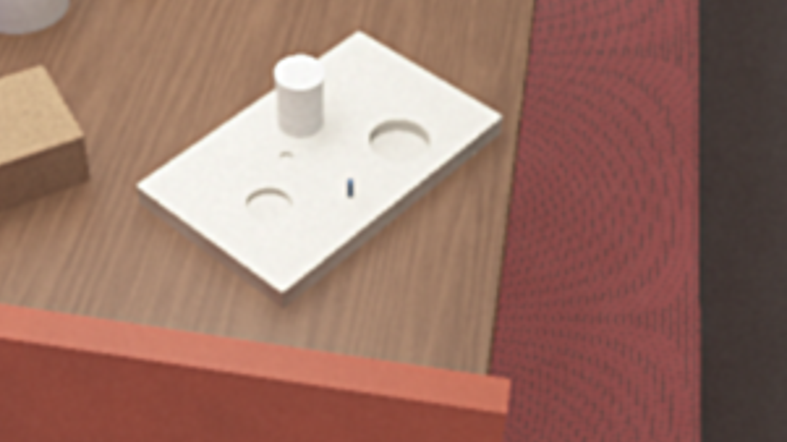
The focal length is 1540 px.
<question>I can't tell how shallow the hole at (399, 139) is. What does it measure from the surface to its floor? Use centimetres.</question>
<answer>around 1 centimeter</answer>
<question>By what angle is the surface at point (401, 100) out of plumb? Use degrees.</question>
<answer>around 90 degrees</answer>
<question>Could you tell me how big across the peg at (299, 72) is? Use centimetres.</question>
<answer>around 3 centimeters</answer>
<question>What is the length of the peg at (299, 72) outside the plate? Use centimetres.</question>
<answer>around 4 centimeters</answer>
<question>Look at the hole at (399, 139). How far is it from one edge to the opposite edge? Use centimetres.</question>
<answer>around 4 centimeters</answer>
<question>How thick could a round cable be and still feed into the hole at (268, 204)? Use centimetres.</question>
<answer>around 3 centimeters</answer>
